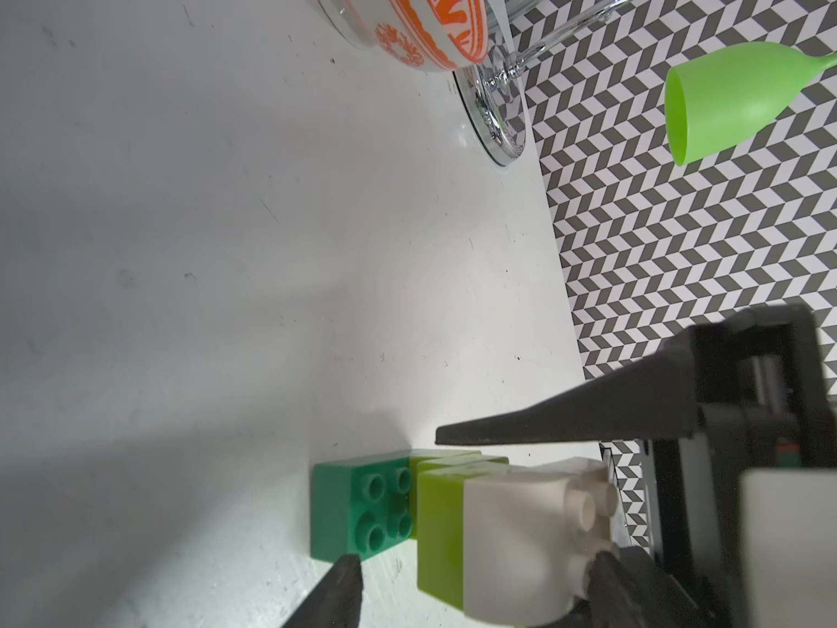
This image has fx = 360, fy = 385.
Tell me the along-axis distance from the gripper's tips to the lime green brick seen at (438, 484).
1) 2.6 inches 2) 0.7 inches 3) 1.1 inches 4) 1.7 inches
2)
